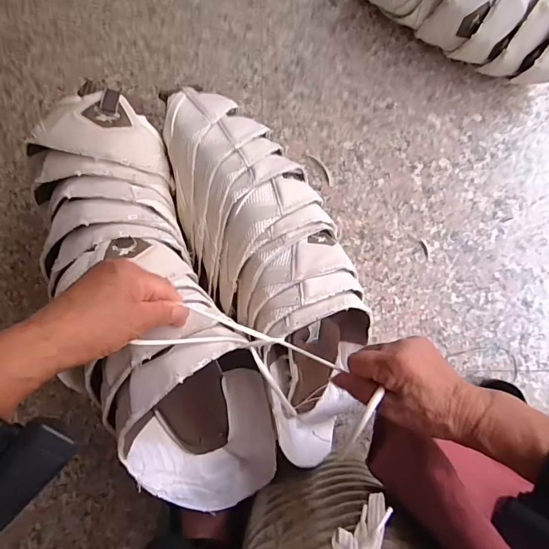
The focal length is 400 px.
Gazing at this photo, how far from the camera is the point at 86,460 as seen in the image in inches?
21.81

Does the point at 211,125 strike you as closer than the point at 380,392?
No

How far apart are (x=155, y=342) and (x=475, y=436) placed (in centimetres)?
27.2

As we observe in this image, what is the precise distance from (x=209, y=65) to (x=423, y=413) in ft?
1.796

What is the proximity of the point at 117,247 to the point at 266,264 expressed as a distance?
15.2 centimetres

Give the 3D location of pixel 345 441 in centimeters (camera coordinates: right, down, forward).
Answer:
(9.5, 22.5, 54.0)

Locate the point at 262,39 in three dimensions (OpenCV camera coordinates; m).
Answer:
(-0.018, -0.351, 0.599)

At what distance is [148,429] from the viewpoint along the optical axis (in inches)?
17.23

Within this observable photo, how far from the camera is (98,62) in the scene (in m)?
0.598

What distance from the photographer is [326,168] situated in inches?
22.70

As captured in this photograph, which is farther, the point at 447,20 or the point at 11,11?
the point at 11,11

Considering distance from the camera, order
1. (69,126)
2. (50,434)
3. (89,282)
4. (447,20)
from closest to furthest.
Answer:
(50,434)
(89,282)
(69,126)
(447,20)

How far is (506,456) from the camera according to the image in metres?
0.297

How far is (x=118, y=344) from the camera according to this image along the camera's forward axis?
0.980 feet

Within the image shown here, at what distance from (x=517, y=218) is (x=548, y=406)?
0.261 metres

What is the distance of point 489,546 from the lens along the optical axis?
261 millimetres

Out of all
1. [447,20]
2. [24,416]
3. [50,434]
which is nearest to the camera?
[50,434]

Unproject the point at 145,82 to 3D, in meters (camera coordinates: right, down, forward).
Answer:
(-0.192, -0.285, 0.597)

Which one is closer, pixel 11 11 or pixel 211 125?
pixel 211 125

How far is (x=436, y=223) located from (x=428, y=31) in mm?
253

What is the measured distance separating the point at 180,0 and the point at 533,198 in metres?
0.598

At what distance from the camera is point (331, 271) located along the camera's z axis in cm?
41.1

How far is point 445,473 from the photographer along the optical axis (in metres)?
0.313
